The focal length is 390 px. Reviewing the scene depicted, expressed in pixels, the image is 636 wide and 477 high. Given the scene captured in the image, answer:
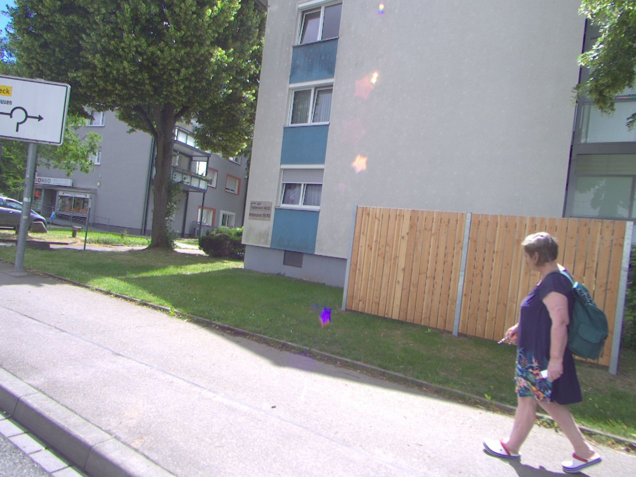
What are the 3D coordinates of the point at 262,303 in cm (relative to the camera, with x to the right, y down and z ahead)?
(-103, 118, 738)

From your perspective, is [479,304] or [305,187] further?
[305,187]

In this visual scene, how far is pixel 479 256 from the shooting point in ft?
20.2

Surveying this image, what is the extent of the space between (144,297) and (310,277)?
609 cm

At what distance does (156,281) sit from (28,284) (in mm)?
2364

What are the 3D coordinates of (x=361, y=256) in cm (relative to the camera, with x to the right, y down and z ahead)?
(81, 32, 726)

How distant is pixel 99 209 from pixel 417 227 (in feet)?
94.5

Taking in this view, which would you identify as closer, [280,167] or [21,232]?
[280,167]

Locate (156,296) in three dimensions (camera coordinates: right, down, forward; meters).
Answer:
(-2.94, 1.02, 7.18)

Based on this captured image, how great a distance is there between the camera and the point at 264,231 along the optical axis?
1341cm

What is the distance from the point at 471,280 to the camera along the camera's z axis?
6183 millimetres

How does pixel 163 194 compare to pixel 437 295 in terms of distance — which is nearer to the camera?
pixel 437 295

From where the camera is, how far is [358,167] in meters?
11.7

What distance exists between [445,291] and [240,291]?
14.4 feet

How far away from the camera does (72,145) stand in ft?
56.6

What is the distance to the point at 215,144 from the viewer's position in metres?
19.8

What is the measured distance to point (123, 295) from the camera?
7070 mm

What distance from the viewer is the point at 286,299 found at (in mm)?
7974

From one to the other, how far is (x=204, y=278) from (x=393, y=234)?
5286 millimetres

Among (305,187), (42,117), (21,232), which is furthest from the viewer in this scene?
(21,232)

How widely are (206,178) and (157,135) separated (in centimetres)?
1462

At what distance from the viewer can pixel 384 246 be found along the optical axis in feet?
23.1

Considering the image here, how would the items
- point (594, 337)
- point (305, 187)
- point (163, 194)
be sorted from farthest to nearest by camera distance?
point (163, 194) → point (305, 187) → point (594, 337)
